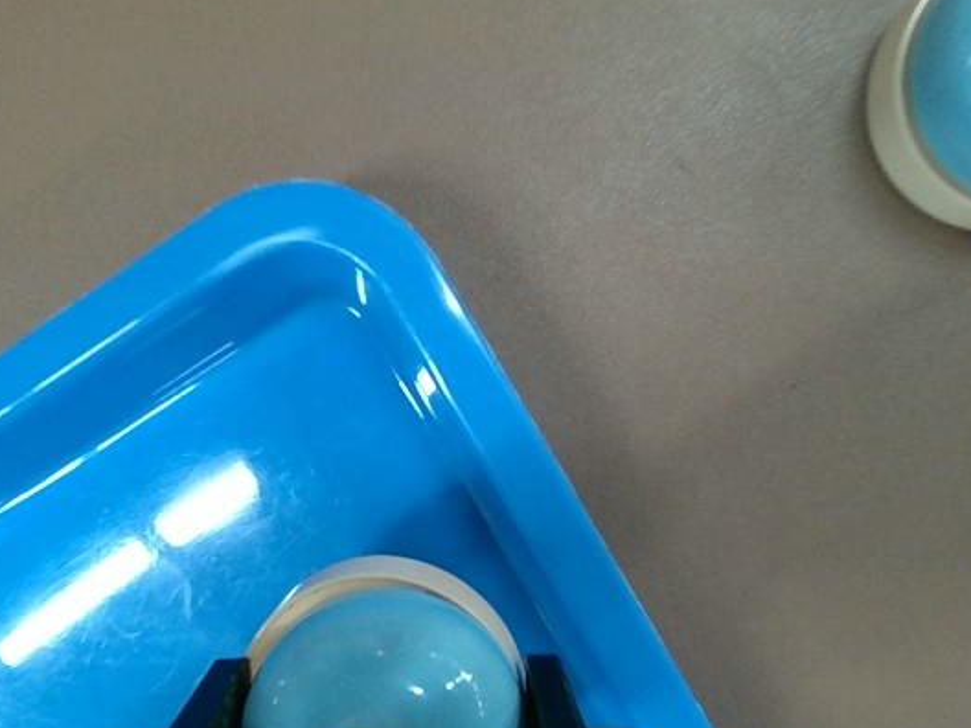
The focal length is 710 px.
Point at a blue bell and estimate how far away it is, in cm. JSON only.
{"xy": [383, 705], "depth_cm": 12.7}
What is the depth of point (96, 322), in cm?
16.2
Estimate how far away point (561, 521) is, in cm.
15.5
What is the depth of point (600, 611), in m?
0.16
